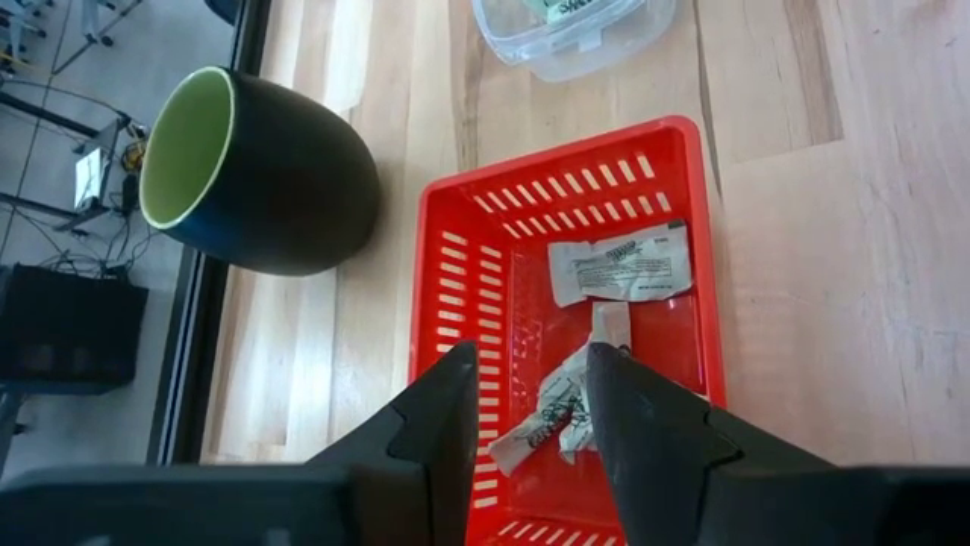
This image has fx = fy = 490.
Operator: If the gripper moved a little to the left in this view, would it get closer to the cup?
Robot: yes
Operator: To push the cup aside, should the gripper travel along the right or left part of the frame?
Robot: left
